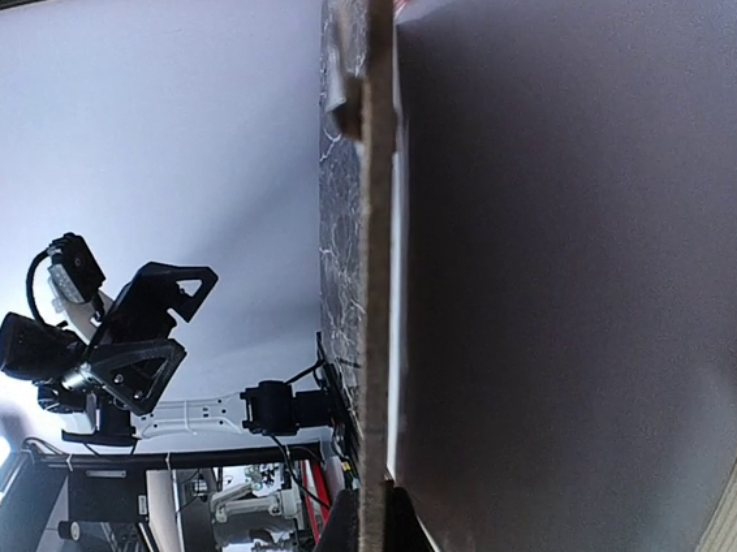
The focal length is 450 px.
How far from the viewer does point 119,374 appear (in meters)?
0.305

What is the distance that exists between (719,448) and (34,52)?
40.61 inches

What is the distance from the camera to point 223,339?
0.854m

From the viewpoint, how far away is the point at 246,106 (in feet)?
2.498

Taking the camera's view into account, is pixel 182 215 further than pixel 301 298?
No

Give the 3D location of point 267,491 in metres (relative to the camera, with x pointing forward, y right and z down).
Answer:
(1.398, -0.350, 0.745)

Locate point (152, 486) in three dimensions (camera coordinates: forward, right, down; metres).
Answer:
(1.012, -0.579, 0.563)

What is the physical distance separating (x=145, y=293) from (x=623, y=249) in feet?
1.232

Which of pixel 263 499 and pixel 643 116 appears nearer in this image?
pixel 643 116

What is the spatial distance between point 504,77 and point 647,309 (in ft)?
0.433

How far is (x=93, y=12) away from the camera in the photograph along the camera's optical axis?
63.6 cm

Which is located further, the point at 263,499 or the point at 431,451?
the point at 263,499

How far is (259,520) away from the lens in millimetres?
1413

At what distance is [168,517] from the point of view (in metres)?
1.040

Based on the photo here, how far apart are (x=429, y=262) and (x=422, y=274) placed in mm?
18

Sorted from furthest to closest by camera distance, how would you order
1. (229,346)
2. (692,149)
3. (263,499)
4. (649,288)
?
1. (263,499)
2. (229,346)
3. (649,288)
4. (692,149)

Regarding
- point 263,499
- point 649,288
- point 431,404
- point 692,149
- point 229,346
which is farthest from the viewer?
point 263,499

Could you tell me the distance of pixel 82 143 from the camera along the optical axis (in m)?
0.696

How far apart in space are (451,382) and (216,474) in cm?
104.9

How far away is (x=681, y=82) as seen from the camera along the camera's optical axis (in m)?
0.102

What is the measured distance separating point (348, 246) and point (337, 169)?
122 mm

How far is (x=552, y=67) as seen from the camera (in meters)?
0.161

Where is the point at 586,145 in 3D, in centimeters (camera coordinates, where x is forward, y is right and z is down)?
(14.9, 8.2, -4.9)
